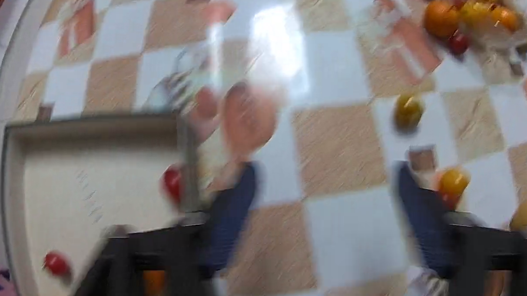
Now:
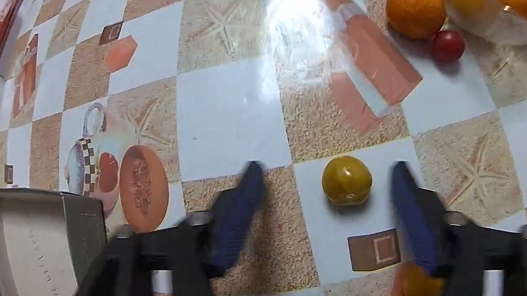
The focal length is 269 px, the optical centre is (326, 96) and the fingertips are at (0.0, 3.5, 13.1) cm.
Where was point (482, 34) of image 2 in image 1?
[478, 39]
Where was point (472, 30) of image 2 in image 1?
[473, 35]
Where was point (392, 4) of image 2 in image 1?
[428, 13]
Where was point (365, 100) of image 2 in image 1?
[412, 67]
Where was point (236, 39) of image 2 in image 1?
[326, 17]
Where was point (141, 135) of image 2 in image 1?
[249, 74]
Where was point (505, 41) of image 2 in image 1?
[492, 45]
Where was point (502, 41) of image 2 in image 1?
[491, 45]
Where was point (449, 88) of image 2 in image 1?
[459, 68]
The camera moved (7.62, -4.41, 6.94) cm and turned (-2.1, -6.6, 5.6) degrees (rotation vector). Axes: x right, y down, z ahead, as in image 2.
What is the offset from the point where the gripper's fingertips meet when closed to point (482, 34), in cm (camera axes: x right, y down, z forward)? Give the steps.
In image 1: (478, 39)
Lens distortion: too large to triangulate
Depth ≈ 14.7 cm
Right of the camera ≈ 9.9 cm
Down from the camera ≈ -4.0 cm
Offset = (right, down, depth) - fingertips = (9.9, -4.0, 14.7) - (0.0, 3.5, 13.1) = (9.9, -7.5, 1.6) cm
Between the fingers? no
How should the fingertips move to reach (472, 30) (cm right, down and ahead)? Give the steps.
In image 1: (473, 35)
Lens distortion: too large to triangulate
Depth ≈ 15.0 cm
Right of the camera ≈ 9.3 cm
Down from the camera ≈ -4.3 cm
Offset = (right, down, depth) - fingertips = (9.3, -4.3, 15.0) - (0.0, 3.5, 13.1) = (9.3, -7.8, 1.9) cm
Between the fingers? no
